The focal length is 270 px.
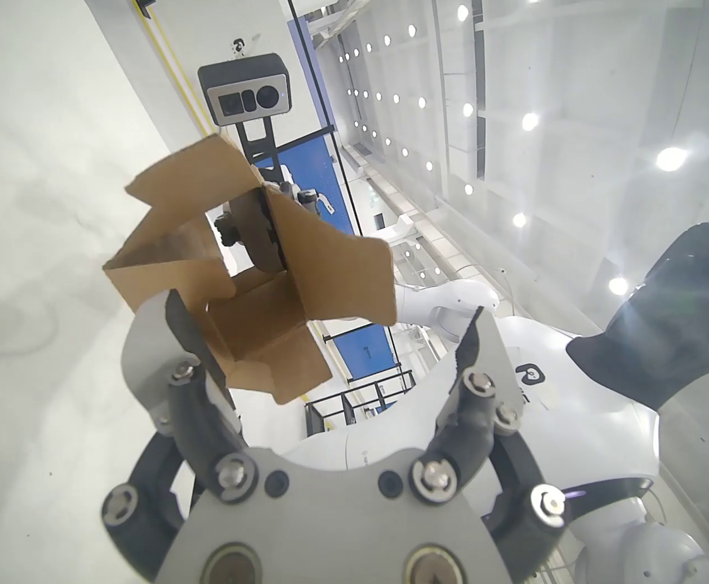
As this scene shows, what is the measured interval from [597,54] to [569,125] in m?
0.74

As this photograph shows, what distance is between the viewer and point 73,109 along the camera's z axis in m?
0.30

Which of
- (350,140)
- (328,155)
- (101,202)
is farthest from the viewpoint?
(350,140)

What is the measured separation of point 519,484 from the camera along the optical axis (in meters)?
0.07

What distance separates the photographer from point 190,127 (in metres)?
2.17

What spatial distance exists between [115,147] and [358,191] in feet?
19.85

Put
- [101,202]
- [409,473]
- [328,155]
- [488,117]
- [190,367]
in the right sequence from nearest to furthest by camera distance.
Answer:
[409,473], [190,367], [101,202], [328,155], [488,117]

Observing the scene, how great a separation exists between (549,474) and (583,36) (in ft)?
13.97

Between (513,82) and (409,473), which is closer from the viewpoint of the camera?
(409,473)

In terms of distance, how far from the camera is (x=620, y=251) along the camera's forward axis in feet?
10.65

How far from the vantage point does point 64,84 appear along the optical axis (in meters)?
0.29

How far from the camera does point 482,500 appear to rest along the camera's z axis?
34.4 centimetres

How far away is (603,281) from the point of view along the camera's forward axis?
360.2 cm

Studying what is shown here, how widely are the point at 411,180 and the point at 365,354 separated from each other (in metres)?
4.44

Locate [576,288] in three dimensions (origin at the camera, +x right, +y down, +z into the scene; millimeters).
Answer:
(3308, -47, 4011)

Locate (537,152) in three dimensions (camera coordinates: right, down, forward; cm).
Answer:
(249.9, -190.1, 366.2)

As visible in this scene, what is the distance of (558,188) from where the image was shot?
11.916 feet

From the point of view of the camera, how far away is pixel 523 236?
448.0cm

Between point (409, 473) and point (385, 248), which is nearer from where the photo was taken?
point (409, 473)

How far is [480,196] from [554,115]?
1.79 m

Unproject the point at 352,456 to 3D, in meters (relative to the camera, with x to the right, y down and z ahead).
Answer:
(-0.004, 0.302, 0.476)

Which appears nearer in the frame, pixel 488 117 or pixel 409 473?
pixel 409 473

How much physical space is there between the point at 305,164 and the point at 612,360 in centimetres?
303.5
